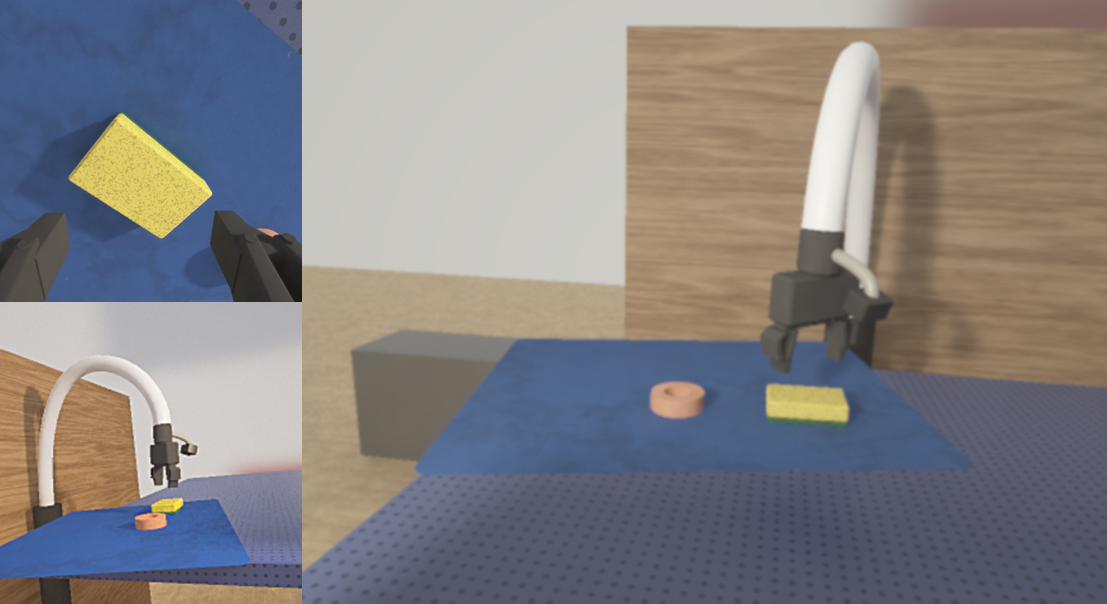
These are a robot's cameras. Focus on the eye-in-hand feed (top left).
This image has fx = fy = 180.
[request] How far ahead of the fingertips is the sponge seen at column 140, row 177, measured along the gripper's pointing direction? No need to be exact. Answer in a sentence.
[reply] Looking down the gripper's axis, the fingertips are behind the sponge seen at column 140, row 177 by 0.04 m.
